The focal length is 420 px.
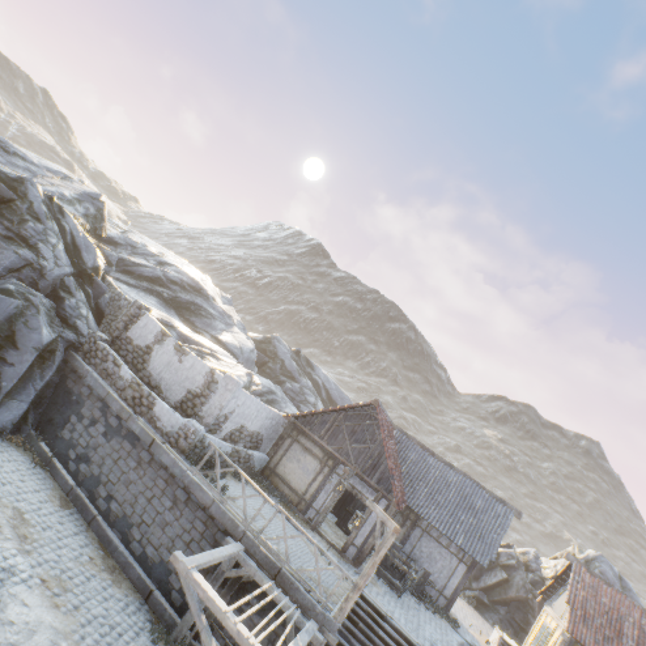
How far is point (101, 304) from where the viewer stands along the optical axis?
19.5 meters

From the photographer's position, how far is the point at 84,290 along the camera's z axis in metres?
18.6

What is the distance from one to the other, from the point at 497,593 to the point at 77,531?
2636 cm

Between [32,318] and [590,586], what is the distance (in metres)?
27.7

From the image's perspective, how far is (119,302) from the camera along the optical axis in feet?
63.7

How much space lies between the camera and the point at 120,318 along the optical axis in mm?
18271

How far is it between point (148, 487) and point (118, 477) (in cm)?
123

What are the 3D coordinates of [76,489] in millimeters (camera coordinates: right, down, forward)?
(-8523, 5738, 14133)

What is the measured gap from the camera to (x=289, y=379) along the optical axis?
37.5 m

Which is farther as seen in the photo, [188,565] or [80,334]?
[80,334]

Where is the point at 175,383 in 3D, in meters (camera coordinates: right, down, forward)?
(-5.97, 2.44, 16.63)

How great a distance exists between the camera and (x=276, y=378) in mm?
36990

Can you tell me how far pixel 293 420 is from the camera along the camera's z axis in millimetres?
19590

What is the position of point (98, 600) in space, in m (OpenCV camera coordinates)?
(-6.06, 7.46, 11.20)

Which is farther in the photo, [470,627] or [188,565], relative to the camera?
[470,627]

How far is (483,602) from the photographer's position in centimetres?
2798

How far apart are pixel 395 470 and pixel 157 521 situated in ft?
34.2

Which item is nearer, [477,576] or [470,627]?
[470,627]

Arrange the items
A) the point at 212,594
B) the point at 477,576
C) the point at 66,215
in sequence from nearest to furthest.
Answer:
the point at 212,594, the point at 66,215, the point at 477,576

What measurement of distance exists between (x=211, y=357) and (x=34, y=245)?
399 inches

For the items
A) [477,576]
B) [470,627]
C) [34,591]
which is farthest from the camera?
[477,576]

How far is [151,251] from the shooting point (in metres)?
30.3

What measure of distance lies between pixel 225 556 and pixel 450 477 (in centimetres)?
1578
